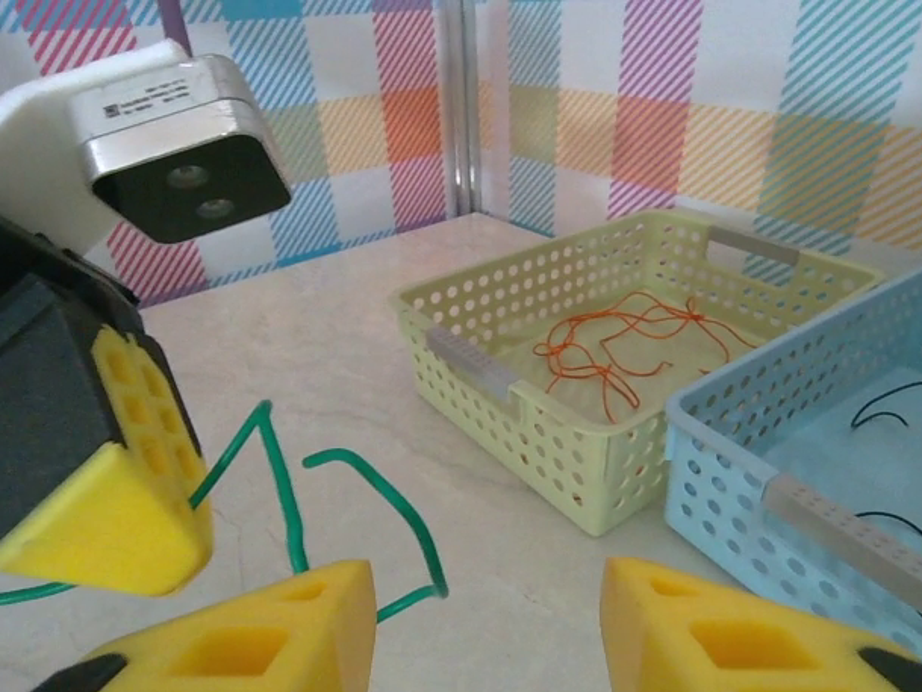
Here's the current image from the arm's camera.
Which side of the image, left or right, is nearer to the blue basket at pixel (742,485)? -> Right
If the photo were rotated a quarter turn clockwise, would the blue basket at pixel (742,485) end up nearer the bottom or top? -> Bottom
